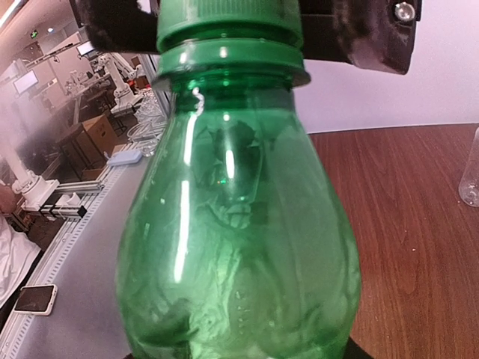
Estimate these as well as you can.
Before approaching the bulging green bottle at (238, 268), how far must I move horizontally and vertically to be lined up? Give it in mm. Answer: 2 mm left, then 52 mm up
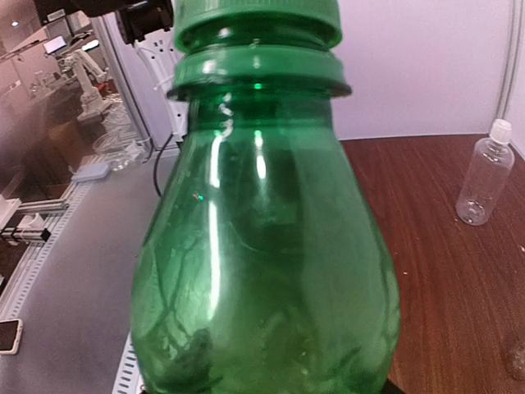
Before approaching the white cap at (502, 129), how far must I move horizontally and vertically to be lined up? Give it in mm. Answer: 330 mm right, then 58 mm up
